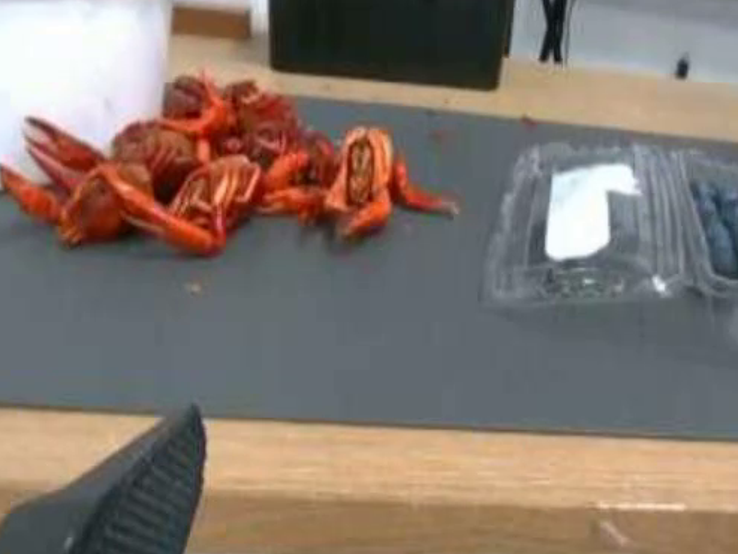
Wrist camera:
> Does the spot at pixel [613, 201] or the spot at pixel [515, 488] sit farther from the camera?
the spot at pixel [613, 201]
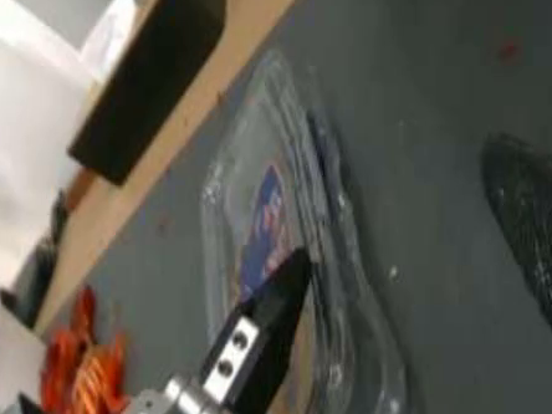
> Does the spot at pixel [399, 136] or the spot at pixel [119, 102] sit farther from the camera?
the spot at pixel [119, 102]
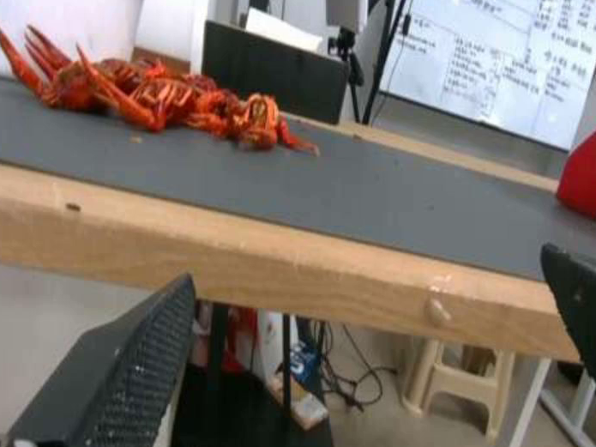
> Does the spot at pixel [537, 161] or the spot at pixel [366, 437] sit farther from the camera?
the spot at pixel [537, 161]
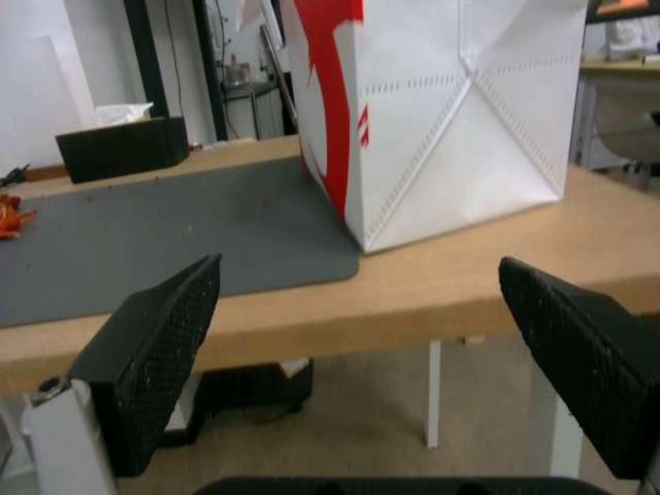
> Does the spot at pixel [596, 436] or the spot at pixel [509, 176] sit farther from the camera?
the spot at pixel [509, 176]
